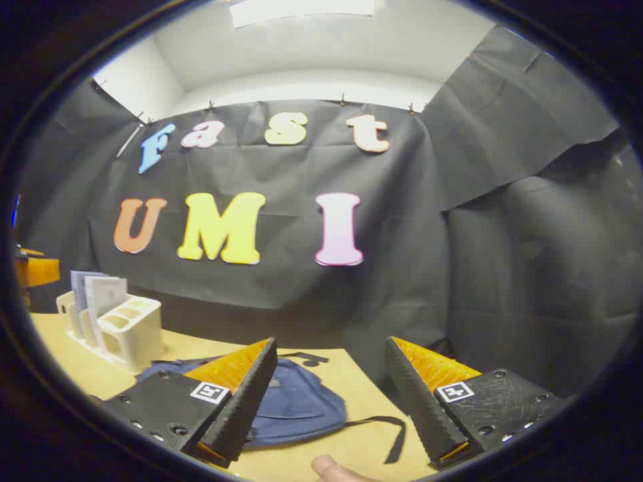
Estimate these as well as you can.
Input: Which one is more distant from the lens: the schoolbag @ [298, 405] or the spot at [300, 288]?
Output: Looks like the spot at [300, 288].
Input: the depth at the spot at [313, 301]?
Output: Maybe 709 millimetres.
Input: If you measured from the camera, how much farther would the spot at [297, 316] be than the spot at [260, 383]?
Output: Roughly 609 millimetres.
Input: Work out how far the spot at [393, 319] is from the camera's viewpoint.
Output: 710 millimetres from the camera.
